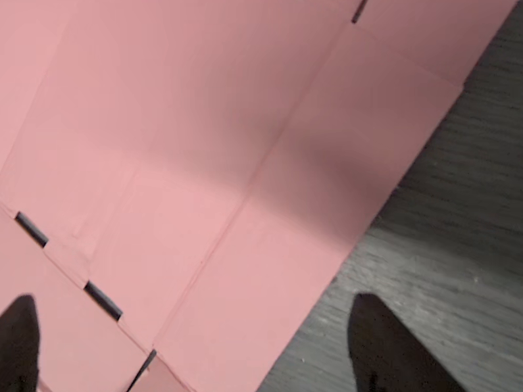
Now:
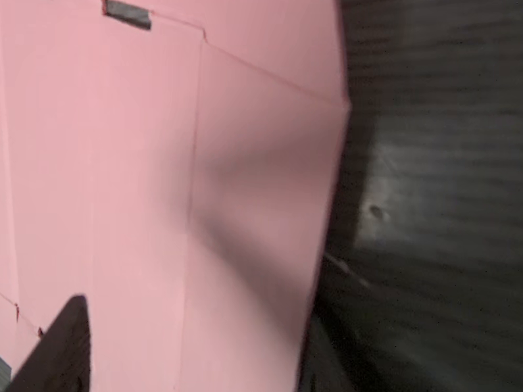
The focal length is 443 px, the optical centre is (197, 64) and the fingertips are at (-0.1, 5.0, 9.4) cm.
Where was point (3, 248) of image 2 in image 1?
out of view
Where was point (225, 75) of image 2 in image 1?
[364, 49]
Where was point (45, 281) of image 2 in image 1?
[46, 171]
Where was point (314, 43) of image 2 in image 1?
[463, 50]
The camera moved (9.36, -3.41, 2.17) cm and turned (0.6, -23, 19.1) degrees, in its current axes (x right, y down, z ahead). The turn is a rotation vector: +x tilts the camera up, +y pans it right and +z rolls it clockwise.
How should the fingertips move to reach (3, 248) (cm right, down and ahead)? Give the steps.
Match in image 1: out of view, so can't triangulate
Depth by eye ≈ 18.9 cm
Right of the camera ≈ -8.2 cm
Down from the camera ≈ 7.4 cm
Offset = (right, down, depth) - fingertips = (-8.2, 7.4, 18.9) - (-0.1, 5.0, 9.4) = (-8.1, 2.4, 9.5) cm
Would the fingertips close on that exact spot? no
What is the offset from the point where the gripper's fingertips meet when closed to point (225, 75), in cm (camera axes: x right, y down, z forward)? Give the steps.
Match in image 1: (364, 49)
Lens distortion: small
Corrected for the turn = (364, 49) rotated by (-0.6, 23, -19.1) degrees = (595, -54)
Disparity in x = 595 - 225 = 370 px
Pixels from centre = 595 - 197 = 398 px
Depth = (focal length * move right - pixels from centre * move ahead) / disparity = (443 * 9.36 - 398 * 2.17) / 370 = (4146.48 - 863.66) / 370 = 3282.82 / 370 = 8.9 cm
Right of the camera = (x - centre x) * depth / focal length = (225 - 197) * 8.9 / 443 = 0.6 cm
Down from the camera = (y - centre y) * depth / focal length = (75 - 64) * 8.9 / 443 = 0.2 cm
Offset = (right, down, depth) - fingertips = (0.6, 0.2, 8.9) - (-0.1, 5.0, 9.4) = (0.7, -4.8, -0.5) cm
Would the fingertips close on that exact spot? no
